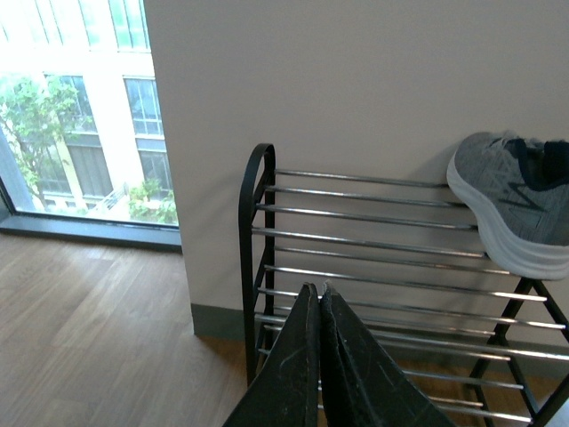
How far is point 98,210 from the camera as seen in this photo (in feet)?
4.484

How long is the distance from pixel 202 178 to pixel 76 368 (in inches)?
22.15

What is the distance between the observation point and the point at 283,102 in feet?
1.765

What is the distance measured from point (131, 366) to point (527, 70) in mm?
934

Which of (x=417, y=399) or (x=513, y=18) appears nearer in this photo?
(x=417, y=399)

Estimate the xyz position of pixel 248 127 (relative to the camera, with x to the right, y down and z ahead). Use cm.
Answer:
(-5.7, -14.4, 56.5)

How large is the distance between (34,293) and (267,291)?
2.756 feet

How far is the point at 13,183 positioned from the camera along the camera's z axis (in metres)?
1.315

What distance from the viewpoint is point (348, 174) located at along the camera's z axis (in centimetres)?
57.4

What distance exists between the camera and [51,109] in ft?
3.860

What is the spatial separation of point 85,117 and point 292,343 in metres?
1.335

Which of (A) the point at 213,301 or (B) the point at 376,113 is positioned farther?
(A) the point at 213,301

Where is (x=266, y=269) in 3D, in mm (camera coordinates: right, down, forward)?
(-30, 85, 602)

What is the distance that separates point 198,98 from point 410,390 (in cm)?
55.8

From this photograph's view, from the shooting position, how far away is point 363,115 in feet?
1.743

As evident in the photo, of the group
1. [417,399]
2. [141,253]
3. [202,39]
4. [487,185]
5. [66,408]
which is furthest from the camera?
[141,253]

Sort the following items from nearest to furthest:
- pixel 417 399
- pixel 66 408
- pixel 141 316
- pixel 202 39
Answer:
pixel 417 399, pixel 202 39, pixel 66 408, pixel 141 316

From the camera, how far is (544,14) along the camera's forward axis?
44.4 cm

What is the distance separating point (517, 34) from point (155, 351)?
91.5cm

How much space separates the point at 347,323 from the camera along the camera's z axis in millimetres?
78

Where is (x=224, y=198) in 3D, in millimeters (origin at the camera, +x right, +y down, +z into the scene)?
(-107, -35, 638)

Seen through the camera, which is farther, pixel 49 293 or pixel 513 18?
pixel 49 293

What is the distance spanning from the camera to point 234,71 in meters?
0.523
